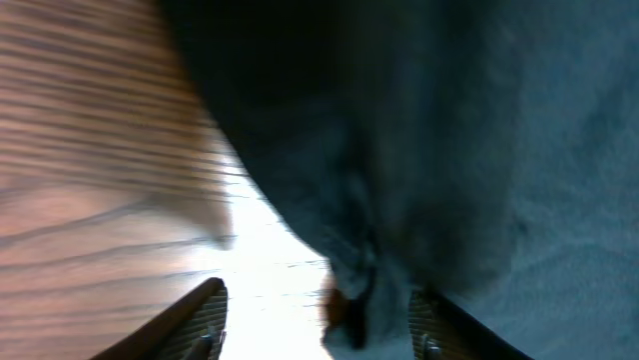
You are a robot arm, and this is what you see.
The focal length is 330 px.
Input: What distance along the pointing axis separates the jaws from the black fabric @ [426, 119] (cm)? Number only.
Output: 1.7
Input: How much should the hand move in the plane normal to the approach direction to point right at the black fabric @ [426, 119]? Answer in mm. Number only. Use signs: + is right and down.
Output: +30, -48
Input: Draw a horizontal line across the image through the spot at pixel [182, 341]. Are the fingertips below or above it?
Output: above
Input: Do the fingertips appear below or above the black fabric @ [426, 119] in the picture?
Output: below
